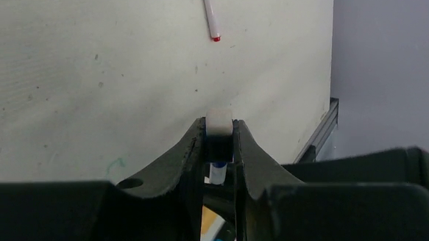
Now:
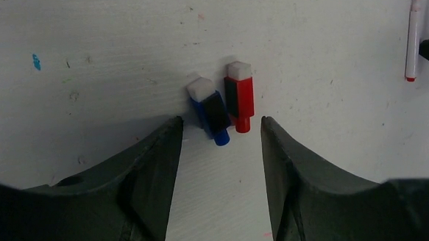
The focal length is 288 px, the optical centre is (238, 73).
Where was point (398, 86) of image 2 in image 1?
[204, 48]
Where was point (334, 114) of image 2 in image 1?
[115, 94]
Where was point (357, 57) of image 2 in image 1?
[130, 24]
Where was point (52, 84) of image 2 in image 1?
out of view
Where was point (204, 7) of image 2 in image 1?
out of view
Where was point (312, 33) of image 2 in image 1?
[35, 1]
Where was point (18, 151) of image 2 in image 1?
out of view
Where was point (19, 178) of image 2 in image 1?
out of view
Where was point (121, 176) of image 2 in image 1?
on the gripper
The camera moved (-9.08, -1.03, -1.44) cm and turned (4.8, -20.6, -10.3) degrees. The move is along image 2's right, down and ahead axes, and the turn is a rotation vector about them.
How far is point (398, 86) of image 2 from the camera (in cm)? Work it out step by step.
Match in image 1: (204, 48)
Lens distortion: small
With the camera's turn undone = (204, 48) rotated by (-4.8, 20.6, 10.3) degrees = (311, 76)
Parallax in x = 311 - 398 = -87 px
Pixels from centre = 311 - 238 = 73 px
Depth = (focal length * move right - pixels from centre * move ahead) / parallax = (288 * (-9.08) - 73 * (-1.44)) / (-87) = (-2615.04 - (-105.12)) / (-87) = -2509.92 / (-87) = 28.8 cm
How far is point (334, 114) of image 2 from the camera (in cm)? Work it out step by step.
Match in image 1: (115, 94)
Lens distortion: small
With the camera's turn undone = (115, 94) rotated by (-4.8, 20.6, 10.3) degrees = (221, 104)
Parallax in x = 221 - 334 = -113 px
Pixels from centre = 221 - 238 = -17 px
Depth = (focal length * move right - pixels from centre * move ahead) / parallax = (288 * (-9.08) - (-17) * (-1.44)) / (-113) = (-2615.04 - 24.48) / (-113) = -2639.52 / (-113) = 23.4 cm
